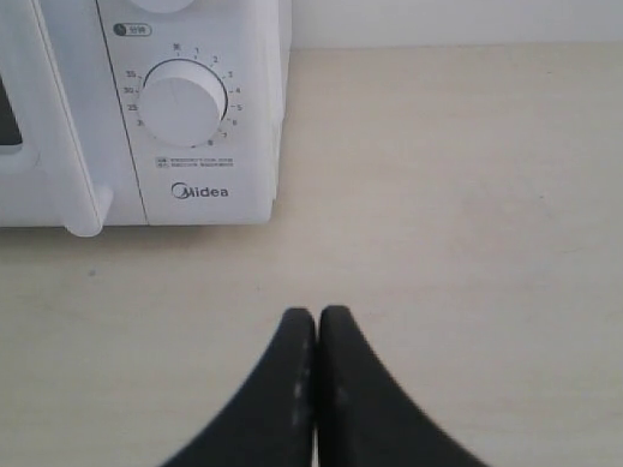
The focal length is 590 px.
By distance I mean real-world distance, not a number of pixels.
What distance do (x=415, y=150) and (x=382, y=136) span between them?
35 millimetres

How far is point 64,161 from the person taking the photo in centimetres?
32.0

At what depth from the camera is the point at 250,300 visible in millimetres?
356

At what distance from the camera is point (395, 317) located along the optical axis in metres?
0.342

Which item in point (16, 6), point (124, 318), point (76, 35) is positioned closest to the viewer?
point (16, 6)

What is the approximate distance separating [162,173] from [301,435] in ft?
0.985

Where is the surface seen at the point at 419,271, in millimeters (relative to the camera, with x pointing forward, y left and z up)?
(370, -67, -24)

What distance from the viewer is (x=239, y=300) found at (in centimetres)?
35.6

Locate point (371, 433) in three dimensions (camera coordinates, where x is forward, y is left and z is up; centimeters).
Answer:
(7.5, -0.7, -2.5)

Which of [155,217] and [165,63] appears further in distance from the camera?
[155,217]

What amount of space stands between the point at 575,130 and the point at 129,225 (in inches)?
14.56

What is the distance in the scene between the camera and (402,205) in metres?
0.423

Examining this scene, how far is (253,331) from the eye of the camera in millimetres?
337

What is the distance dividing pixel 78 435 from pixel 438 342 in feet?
0.611

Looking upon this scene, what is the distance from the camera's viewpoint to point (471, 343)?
12.86 inches

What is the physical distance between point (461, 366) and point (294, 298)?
0.102 meters

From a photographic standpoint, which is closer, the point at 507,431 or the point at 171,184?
the point at 507,431

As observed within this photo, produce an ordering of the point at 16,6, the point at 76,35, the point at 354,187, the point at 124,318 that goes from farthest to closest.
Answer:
the point at 354,187 > the point at 124,318 > the point at 76,35 > the point at 16,6

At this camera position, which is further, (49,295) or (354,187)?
(354,187)

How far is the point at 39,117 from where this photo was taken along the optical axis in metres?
0.304

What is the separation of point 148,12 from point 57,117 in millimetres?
71

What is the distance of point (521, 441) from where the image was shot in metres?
0.282

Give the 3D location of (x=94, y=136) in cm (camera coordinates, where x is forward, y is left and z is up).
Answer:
(34.3, 12.6, 5.6)
